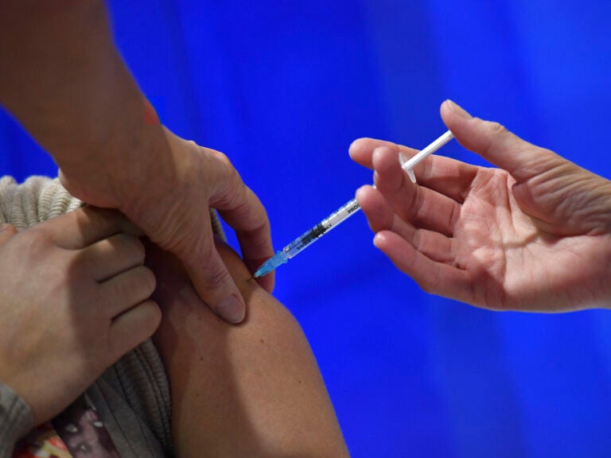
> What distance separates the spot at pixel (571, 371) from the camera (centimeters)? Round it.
62 centimeters
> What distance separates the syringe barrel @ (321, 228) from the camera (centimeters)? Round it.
50 centimeters
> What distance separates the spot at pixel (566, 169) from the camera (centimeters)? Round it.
47 centimeters
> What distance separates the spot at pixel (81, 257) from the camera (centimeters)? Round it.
43 centimeters
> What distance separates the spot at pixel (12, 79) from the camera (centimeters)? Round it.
35 centimeters
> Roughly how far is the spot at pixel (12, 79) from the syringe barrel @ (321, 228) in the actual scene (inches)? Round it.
8 inches
